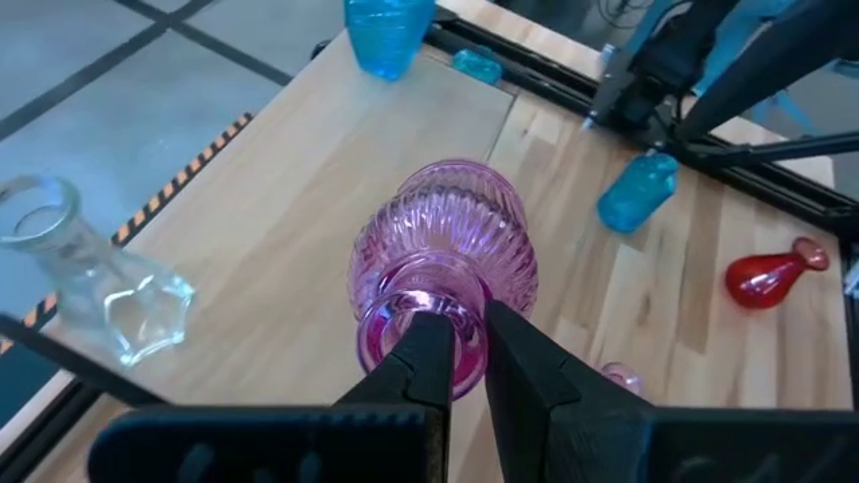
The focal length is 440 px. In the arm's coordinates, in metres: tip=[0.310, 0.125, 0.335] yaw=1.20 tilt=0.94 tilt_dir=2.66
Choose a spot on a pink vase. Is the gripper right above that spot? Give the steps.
Pink vase: at (443, 255)
Where the gripper would land: (401, 446)
Offset right in the picture: about -0.007 m (measured parallel to the ground, though from here the point appears right of the landing spot)
Offset up in the picture: about 0.019 m
Picture right, in the arm's axes = (cos(yaw), sin(yaw)) = (cos(1.20), sin(1.20)) = (0.362, 0.932)
Picture up, in the arm's axes = (-sin(yaw), cos(yaw)) = (-0.932, 0.362)
Move = offset right * picture right + offset up * picture up = -0.007 * (0.362, 0.932) + 0.019 * (-0.932, 0.362) = (-0.020, 0.000) m
New position = tip + move = (0.310, 0.125) + (-0.020, 0.000) = (0.290, 0.125) m
Length of the move = sqrt((-0.020)^2 + 0.000^2) = 0.02000 m
Lined up (within 0.02 m)? 0.02000 >= 0.02, so no
